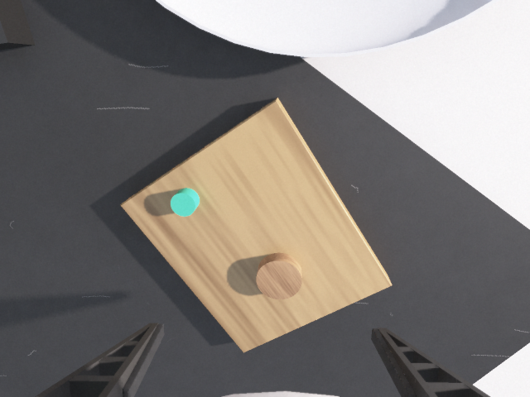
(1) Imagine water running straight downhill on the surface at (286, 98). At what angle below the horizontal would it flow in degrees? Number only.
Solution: 0
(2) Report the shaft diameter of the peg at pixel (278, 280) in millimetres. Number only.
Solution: 21
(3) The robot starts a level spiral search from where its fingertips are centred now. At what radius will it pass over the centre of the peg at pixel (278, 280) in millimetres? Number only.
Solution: 8
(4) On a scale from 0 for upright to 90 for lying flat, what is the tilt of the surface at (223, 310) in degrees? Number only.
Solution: 90
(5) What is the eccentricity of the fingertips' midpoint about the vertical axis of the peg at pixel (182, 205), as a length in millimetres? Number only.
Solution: 48
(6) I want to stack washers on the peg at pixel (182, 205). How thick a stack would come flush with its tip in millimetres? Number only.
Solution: 7
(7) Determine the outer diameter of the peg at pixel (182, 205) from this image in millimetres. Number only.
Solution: 11
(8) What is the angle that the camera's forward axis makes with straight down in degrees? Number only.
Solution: 22
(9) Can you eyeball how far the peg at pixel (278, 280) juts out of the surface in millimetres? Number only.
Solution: 7
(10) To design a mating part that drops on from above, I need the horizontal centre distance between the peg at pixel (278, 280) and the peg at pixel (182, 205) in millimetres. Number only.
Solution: 54
